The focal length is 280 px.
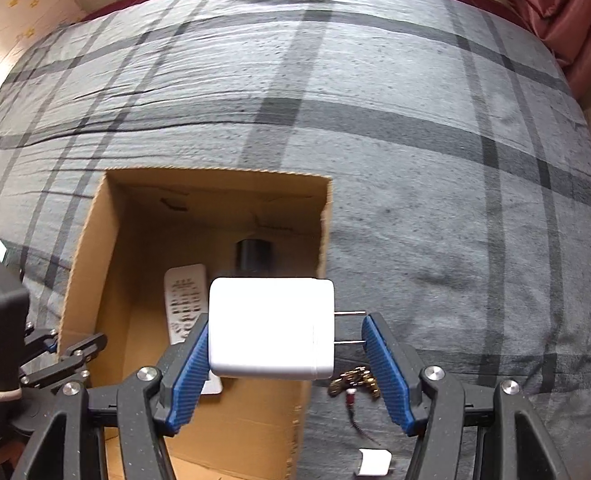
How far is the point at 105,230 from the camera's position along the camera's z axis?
22.5cm

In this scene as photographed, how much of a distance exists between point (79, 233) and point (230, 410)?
1.093ft

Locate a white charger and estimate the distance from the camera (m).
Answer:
[272, 328], 0.103 m

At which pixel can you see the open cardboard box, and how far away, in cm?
[313,221], 26.4 cm

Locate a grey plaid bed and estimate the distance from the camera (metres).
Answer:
(433, 135), 0.328 metres

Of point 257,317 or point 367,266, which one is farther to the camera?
point 367,266

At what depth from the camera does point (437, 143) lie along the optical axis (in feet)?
1.063

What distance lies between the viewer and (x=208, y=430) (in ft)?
0.774

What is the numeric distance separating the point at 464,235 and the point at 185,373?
1.028 feet

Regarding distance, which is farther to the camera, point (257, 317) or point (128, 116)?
point (128, 116)

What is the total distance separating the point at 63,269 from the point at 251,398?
335 mm

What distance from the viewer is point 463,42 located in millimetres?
390

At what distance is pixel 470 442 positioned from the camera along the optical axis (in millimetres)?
203

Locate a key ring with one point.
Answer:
[354,378]

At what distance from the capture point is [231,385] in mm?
252

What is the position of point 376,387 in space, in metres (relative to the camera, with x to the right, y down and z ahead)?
(0.080, 0.144, 0.238)

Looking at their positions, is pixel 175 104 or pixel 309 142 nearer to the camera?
pixel 309 142

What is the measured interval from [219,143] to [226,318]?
11.92 inches

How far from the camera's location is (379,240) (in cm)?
29.1

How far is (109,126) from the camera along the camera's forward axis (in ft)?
1.314

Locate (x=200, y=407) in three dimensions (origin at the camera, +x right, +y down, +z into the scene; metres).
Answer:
(-0.100, 0.177, 0.245)

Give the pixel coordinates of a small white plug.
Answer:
[374,462]
